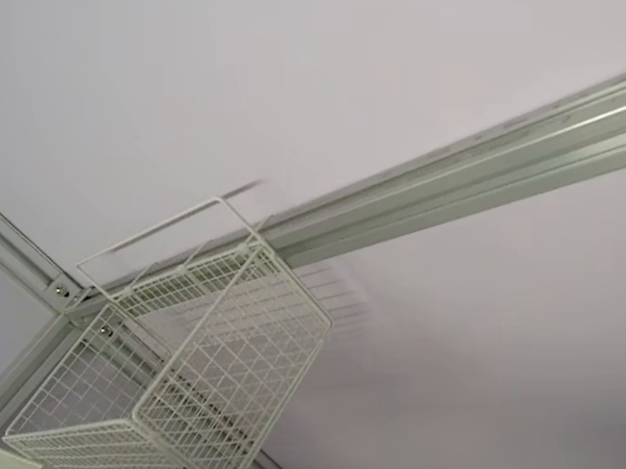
Question: Am I right that the spot at pixel (118, 304) is closer to the camera than the spot at pixel (142, 4), or not?
Answer: No

Question: How far off is the spot at pixel (52, 368) from whoever took this picture? A rough figure will do. Use a full sentence.
Answer: In this image, the depth of the spot at pixel (52, 368) is roughly 29 in.

Question: What is the distance between the camera and the spot at pixel (314, 49)? A rough figure will do. Use a full sentence.
Answer: From the lens, the spot at pixel (314, 49) is about 15 in away.

Question: Does the camera see the spot at pixel (175, 80) at a greater distance than the spot at pixel (476, 453)?
Answer: No

Question: If I'm looking through this camera, how far away is the spot at pixel (513, 423)? A rough figure will do. Use a full sentence.
Answer: Relative to the camera, the spot at pixel (513, 423) sits at a depth of 21 in.

Question: how far apart the spot at pixel (476, 453) and the spot at pixel (52, 368)
A rough figure will do. Use a full sentence.
Answer: The segment joining the spot at pixel (476, 453) and the spot at pixel (52, 368) has a length of 18 in.

